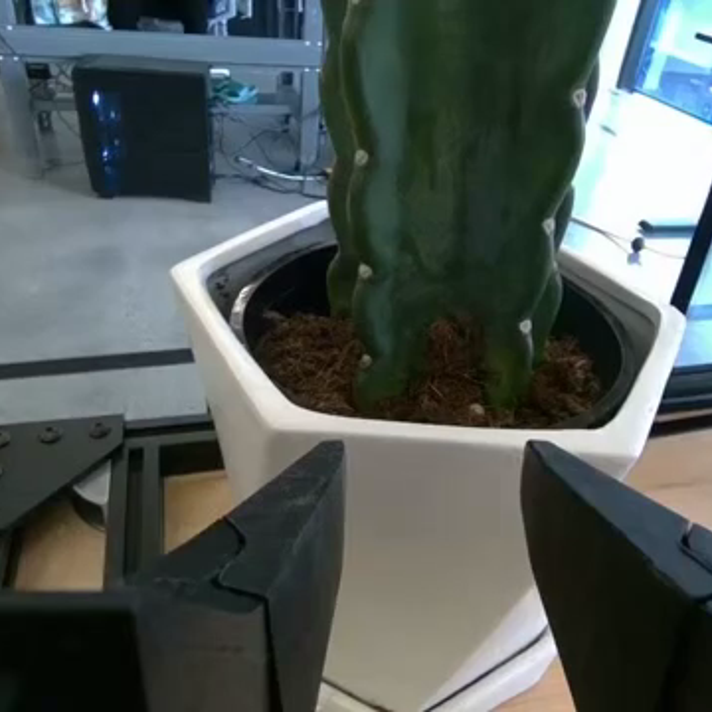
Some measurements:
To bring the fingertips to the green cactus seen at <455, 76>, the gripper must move 5 mm right, 66 mm up and 47 mm forward.
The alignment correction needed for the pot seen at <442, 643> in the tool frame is 8 mm right and 85 mm down.
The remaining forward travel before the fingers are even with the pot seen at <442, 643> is 50 mm.
